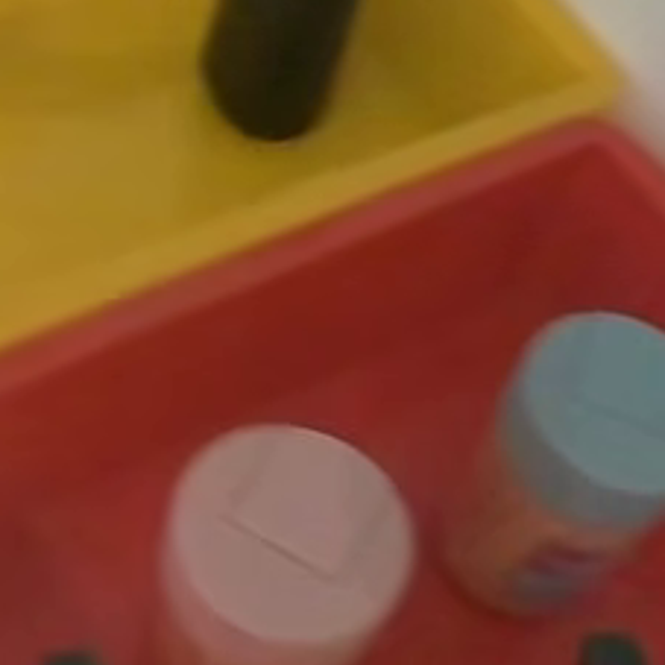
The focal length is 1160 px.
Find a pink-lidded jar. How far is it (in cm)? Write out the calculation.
Position in the image: (285, 552)
Opposite edges: (162, 580), (399, 598)
Size in pixels = √((399 − 162)² + (598 − 580)²) = 238 px
Physical size ≈ 4.7 cm
Depth = focal length × physical size / size in pixels = 1160 × 4.7 / 238 = 22.9 cm
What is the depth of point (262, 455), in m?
0.239
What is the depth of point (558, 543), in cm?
28.0
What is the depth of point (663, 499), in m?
0.258
